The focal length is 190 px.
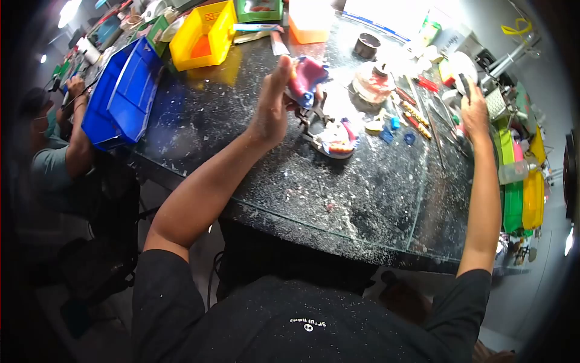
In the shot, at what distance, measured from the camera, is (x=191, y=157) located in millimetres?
279

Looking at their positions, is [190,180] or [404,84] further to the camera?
[404,84]

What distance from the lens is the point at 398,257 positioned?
269 mm

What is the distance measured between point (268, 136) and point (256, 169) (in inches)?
3.04

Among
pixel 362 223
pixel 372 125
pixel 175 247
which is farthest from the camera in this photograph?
pixel 372 125

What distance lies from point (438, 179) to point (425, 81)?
0.23 metres

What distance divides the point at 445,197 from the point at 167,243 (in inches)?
19.67

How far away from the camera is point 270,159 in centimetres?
28.4

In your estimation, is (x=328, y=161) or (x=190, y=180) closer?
(x=190, y=180)

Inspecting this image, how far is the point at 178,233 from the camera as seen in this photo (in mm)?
210

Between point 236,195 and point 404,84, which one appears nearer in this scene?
point 236,195

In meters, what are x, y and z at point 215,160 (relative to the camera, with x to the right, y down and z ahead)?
(-0.103, -0.022, 0.225)

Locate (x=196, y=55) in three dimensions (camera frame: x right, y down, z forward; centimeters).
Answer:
(-20.5, -25.2, 28.4)

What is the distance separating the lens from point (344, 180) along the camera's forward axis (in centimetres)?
28.4

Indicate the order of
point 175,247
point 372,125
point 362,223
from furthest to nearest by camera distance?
point 372,125 > point 362,223 > point 175,247

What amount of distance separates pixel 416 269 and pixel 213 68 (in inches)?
22.14

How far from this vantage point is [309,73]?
19.3 cm

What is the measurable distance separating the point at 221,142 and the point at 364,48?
1.117 ft

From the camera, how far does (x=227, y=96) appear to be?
29.9 centimetres

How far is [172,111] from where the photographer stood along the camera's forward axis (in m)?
0.29

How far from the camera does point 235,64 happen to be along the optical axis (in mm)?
311

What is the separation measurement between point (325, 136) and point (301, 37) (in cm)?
24.8

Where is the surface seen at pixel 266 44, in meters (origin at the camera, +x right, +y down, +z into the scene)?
(-0.062, -0.289, 0.324)
